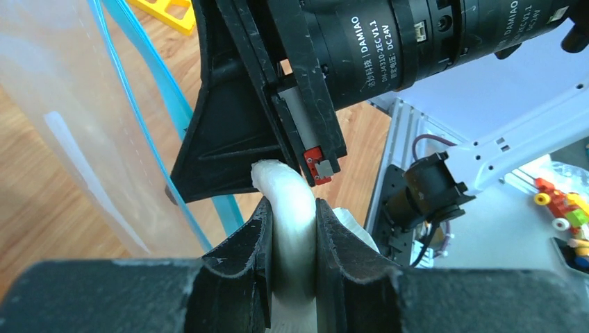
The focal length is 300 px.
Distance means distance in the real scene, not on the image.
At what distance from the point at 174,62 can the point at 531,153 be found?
1.740ft

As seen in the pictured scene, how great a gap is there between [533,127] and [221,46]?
1.202 feet

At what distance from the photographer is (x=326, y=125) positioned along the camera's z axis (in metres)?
0.122

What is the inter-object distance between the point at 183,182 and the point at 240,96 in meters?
0.060

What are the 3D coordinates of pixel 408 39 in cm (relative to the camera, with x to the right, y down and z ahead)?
(4.2, -5.0, 11.6)

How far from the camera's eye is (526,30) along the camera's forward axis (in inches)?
4.76

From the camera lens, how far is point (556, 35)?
51.5cm

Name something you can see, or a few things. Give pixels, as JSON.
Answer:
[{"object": "clear zip-top bag", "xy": [62, 125]}]

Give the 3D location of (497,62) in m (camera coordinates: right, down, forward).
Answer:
(0.385, -0.209, 0.578)

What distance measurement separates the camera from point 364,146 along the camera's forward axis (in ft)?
1.886

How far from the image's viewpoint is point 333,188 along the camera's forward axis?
49.7 centimetres

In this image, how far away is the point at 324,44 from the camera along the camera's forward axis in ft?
0.376

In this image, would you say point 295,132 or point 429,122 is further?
point 429,122

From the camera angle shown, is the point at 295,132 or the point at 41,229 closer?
the point at 295,132

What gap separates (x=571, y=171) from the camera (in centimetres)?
82.3

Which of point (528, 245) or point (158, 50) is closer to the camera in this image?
point (158, 50)

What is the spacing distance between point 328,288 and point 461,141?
0.747m

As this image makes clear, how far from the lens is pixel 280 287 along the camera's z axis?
0.372 ft
